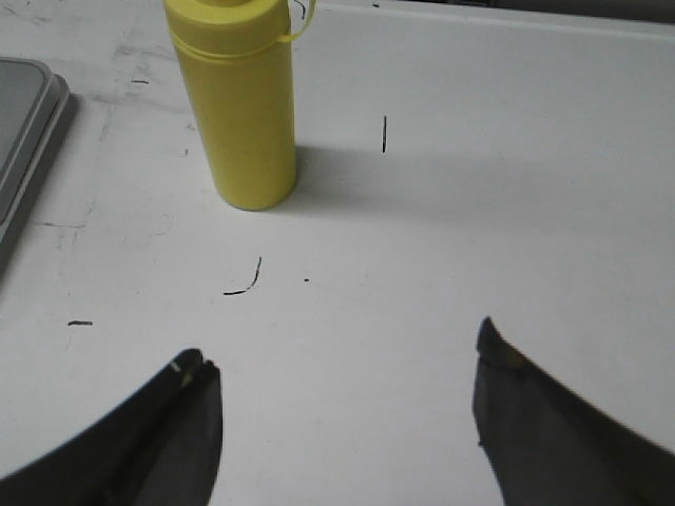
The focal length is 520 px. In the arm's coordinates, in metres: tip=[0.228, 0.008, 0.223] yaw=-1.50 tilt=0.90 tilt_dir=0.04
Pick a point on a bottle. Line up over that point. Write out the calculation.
Bottle: pixel (237, 105)
Going straight down, the gripper lands at: (333, 487)
Gap right in the picture ≈ -0.052 m
Gap up in the picture ≈ 0.179 m
Picture right, in the arm's axes = (cos(yaw), sin(yaw)) = (cos(-1.50), sin(-1.50)) = (0.071, -0.997)
Picture up, in the arm's axes = (-sin(yaw), cos(yaw)) = (0.997, 0.071)
Move = gap right × picture right + gap up × picture up = -0.052 × (0.071, -0.997) + 0.179 × (0.997, 0.071) = (0.175, 0.065) m
Goal = tip + move = (0.228, 0.008) + (0.175, 0.065) = (0.403, 0.073) m
Length of the move = √(0.175² + 0.065²) = 0.187 m
Lined up already (within 0.02 m)? 0.187 ≥ 0.02, so no
